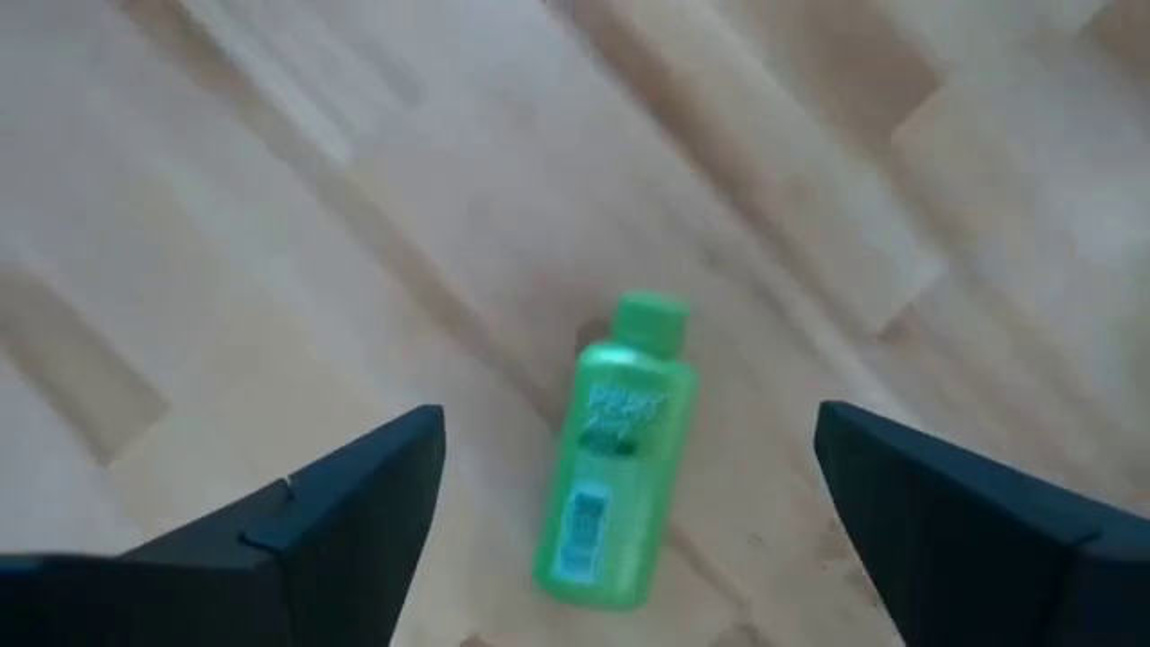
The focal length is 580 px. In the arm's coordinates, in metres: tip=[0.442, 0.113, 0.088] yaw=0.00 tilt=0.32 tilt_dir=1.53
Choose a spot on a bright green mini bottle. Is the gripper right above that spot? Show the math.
Bright green mini bottle: at (613, 477)
Where the gripper would land: (620, 378)
Offset right in the picture: about -0.002 m
Offset up in the picture: about -0.029 m
Picture right, in the arm's axes = (cos(yaw), sin(yaw)) = (cos(0.00), sin(0.00)) = (1.000, 0.000)
Picture up, in the arm's axes = (-sin(yaw), cos(yaw)) = (0.000, 1.000)
Move = offset right * picture right + offset up * picture up = -0.002 * (1.000, 0.000) + (-0.029) * (0.000, 1.000) = (-0.002, -0.029) m
Target = tip + move = (0.442, 0.113) + (-0.002, -0.029) = (0.440, 0.084) m
Distance to move = sqrt((-0.002)^2 + (-0.029)^2) = 0.029 m
Lined up (within 0.02 m)? 0.029 >= 0.02, so no
